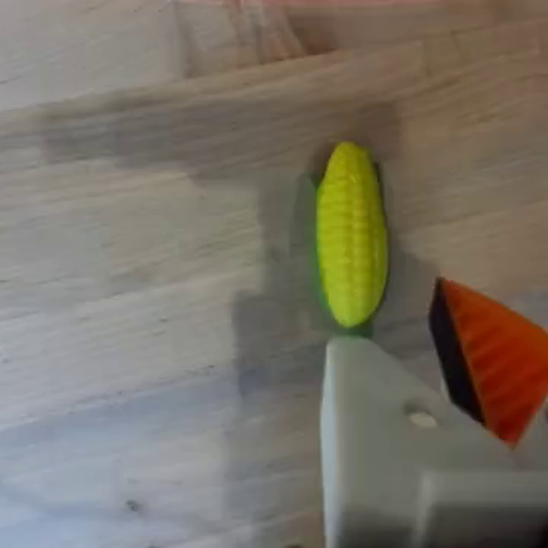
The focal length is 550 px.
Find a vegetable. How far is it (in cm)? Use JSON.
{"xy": [352, 230], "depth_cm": 24.9}
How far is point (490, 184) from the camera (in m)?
0.286
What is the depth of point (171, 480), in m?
0.287
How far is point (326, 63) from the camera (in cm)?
26.3
